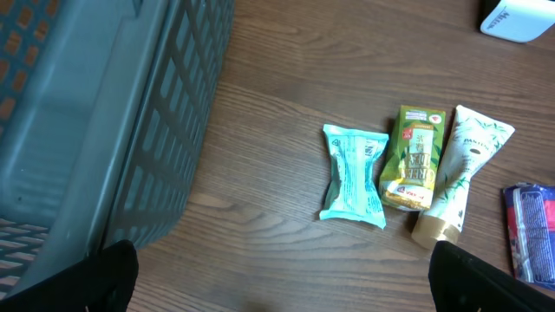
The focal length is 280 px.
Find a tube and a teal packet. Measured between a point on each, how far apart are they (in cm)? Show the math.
Tube: at (480, 134), depth ≈ 37.1 cm
Teal packet: at (355, 146), depth ≈ 36.8 cm
Difference across the image ≈ 16.9 cm
Depth difference = 37.1 − 36.8 = 0.3 cm
Distance = √(difference across the image² + depth difference²) = √(16.9² + 0.3²) = 16.9 cm
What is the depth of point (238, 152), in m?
0.389
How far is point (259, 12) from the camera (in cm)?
44.6
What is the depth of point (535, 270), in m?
0.337
